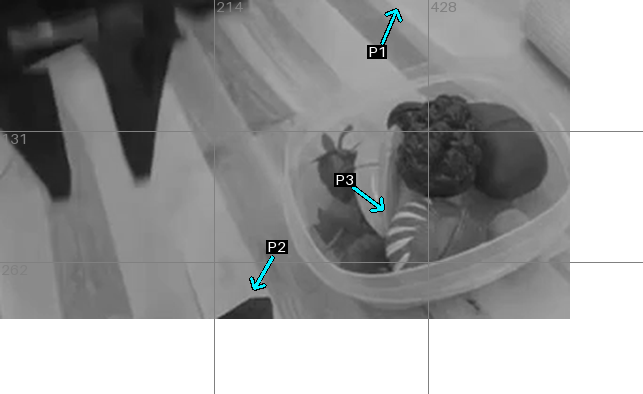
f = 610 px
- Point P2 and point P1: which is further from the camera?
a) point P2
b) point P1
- b
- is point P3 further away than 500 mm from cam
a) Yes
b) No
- b
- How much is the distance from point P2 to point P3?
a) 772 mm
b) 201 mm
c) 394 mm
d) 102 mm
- d
